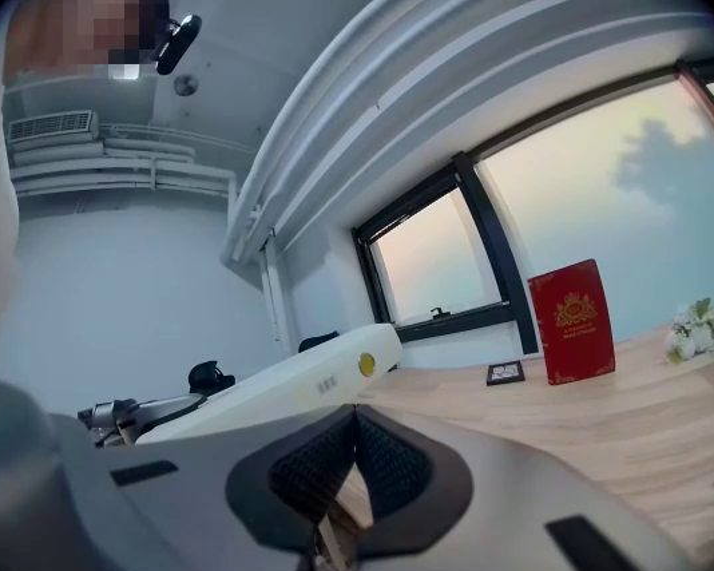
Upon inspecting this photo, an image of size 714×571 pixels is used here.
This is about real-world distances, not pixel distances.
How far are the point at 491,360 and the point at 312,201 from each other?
61.22 inches

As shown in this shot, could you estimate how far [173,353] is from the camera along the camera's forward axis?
1.247m

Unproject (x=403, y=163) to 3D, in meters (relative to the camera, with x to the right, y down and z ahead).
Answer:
(0.243, -0.644, 0.975)

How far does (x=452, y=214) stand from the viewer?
1084 mm

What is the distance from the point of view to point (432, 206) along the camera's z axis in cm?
116.3

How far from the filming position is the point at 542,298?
1.228 feet

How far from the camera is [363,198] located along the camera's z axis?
120.6 centimetres

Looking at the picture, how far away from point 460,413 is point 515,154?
1.211 metres

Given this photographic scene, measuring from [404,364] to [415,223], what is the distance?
3.129 feet

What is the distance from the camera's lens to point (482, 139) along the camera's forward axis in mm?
849

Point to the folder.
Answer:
[286,384]

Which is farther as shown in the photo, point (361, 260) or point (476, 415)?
point (361, 260)

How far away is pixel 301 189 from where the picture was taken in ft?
4.222

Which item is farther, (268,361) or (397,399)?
(268,361)

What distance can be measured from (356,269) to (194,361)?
155.3 cm

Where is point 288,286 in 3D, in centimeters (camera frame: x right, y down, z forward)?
(-63.7, 0.9, 181.0)

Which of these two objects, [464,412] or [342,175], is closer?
[464,412]

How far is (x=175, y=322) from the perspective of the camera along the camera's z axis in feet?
4.390
